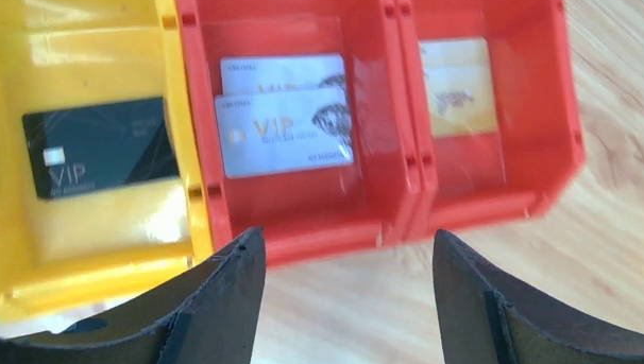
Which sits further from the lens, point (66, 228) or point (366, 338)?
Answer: point (366, 338)
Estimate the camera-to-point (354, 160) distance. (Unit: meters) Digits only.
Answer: 0.335
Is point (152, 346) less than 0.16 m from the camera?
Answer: yes
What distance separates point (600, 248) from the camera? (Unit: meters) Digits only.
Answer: 0.388
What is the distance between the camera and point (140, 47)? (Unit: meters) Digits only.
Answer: 0.308
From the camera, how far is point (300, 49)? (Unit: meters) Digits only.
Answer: 0.330
